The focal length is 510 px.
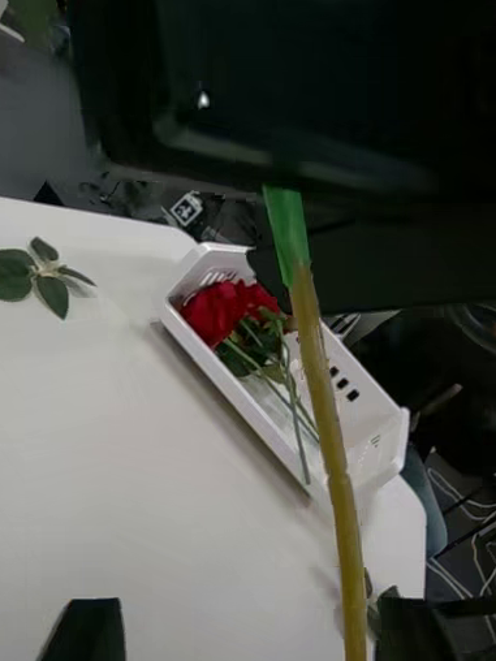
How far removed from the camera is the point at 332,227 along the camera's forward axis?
110 millimetres

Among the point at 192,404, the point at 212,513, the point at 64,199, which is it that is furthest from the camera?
the point at 64,199

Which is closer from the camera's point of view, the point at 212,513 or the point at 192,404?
the point at 212,513

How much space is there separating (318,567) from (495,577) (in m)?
3.364

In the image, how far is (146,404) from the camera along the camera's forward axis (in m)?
0.526

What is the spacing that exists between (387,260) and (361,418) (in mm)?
750

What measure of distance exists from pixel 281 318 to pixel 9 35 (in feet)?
14.575

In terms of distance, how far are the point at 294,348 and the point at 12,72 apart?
3.607m

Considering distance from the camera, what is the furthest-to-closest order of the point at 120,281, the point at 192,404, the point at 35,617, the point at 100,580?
the point at 120,281 → the point at 192,404 → the point at 100,580 → the point at 35,617

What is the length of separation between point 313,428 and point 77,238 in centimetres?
42.2

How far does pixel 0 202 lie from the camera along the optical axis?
60.2 cm

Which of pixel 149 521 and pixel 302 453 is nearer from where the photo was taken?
pixel 149 521

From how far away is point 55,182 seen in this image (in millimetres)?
2292

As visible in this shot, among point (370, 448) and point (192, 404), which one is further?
point (370, 448)

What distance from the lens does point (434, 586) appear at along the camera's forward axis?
2635 mm

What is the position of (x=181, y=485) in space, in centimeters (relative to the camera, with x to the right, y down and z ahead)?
(-6.2, 14.7, 47.3)

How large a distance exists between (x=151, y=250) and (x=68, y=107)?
3.571m

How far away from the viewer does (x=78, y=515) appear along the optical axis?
367 mm

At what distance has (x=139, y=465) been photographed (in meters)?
0.453

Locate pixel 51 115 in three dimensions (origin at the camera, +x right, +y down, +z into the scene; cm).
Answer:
(-129.9, -142.4, 345.4)

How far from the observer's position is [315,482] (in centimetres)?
59.9

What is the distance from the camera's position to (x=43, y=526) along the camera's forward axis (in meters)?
0.340

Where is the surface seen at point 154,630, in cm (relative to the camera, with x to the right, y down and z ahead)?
(-6.5, 20.9, 34.1)
